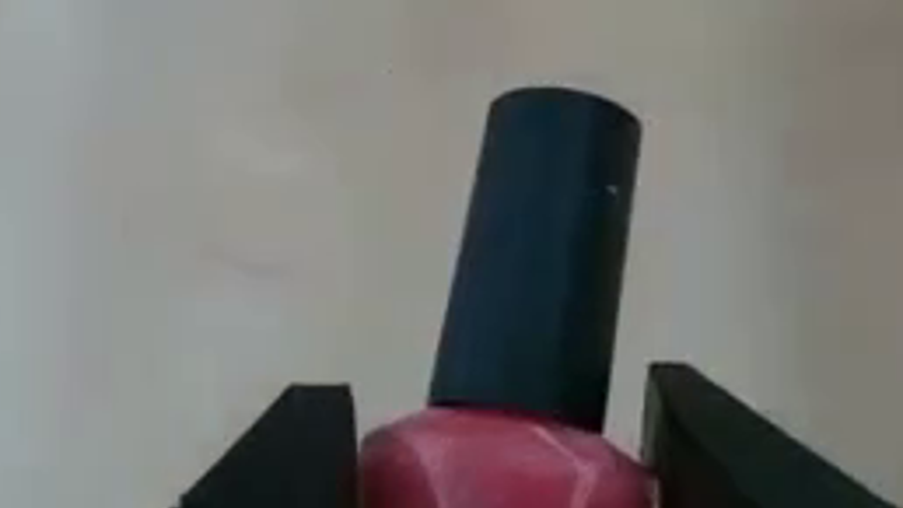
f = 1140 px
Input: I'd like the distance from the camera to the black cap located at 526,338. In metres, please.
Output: 0.097
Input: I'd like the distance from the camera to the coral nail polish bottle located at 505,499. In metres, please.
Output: 0.089
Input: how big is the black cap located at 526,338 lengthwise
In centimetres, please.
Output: 2.9
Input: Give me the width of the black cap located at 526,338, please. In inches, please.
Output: 0.6
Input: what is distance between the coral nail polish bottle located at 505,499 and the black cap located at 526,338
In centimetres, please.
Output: 1.4
